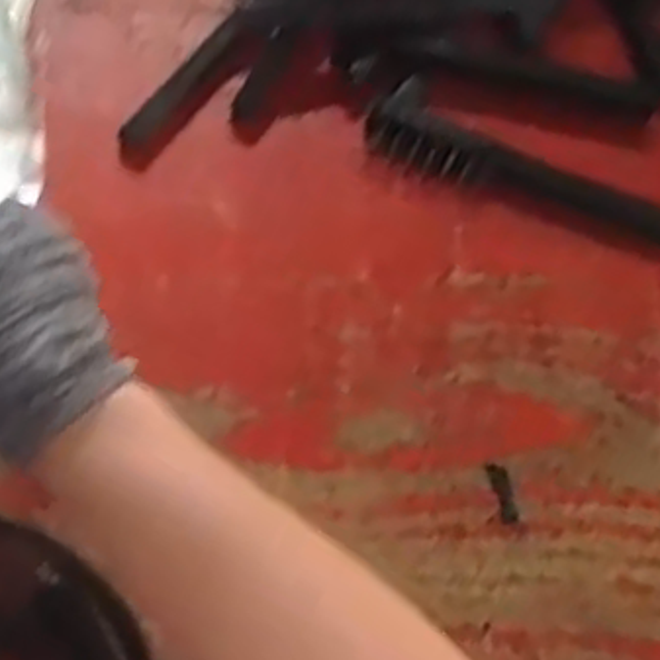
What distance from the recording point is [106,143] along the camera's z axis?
0.613 metres

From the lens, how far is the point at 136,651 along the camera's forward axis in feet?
1.703

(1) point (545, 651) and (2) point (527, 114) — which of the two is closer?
(1) point (545, 651)

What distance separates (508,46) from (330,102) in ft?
0.360

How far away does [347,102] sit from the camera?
2.121 ft

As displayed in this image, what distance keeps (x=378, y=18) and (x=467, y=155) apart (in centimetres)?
9.4

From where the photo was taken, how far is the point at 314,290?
2.013ft

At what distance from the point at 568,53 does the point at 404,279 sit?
0.171 meters

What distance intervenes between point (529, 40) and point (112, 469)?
392 millimetres

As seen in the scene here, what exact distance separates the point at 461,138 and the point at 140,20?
194 mm

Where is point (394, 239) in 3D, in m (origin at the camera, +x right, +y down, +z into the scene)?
(0.033, -0.048, 0.629)

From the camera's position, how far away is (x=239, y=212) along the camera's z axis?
0.624 m

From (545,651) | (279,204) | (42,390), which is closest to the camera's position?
(42,390)

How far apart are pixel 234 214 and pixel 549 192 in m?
0.173

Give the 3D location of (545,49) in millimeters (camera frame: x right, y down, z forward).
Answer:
(120, -159, 677)

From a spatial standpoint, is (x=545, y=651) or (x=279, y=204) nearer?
(x=545, y=651)

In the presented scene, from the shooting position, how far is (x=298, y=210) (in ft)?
2.063

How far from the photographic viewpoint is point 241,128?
0.637m

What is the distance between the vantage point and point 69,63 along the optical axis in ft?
2.052

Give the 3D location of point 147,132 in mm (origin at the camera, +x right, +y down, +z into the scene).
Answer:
(-101, -108, 621)

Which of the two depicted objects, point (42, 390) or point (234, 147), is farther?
point (234, 147)

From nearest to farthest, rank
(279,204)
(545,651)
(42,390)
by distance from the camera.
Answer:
1. (42,390)
2. (545,651)
3. (279,204)

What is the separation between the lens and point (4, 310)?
404 millimetres
